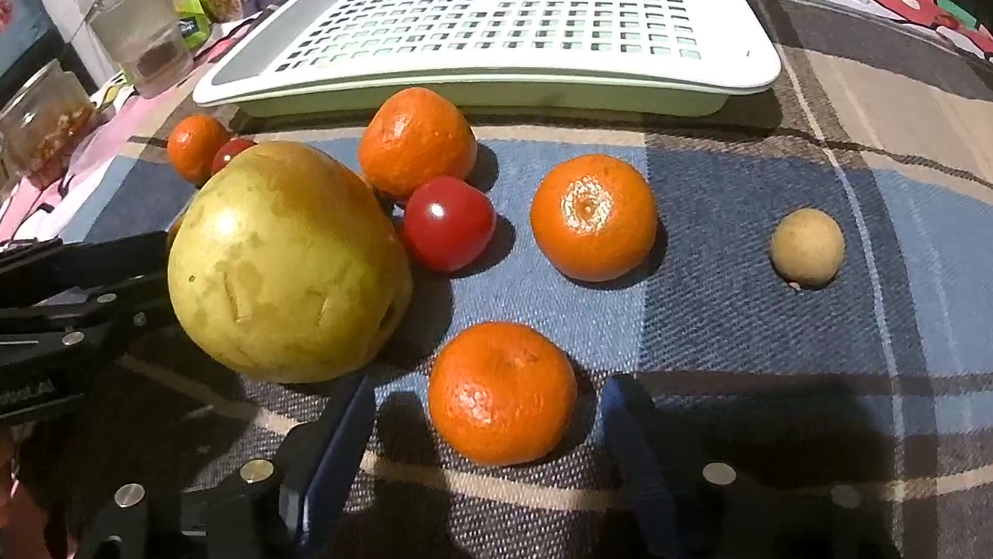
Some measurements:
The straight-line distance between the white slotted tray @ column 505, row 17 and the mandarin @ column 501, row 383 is 0.234 meters.
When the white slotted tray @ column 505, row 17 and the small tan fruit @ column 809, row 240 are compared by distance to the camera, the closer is the small tan fruit.
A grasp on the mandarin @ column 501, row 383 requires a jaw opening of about 0.035 meters.
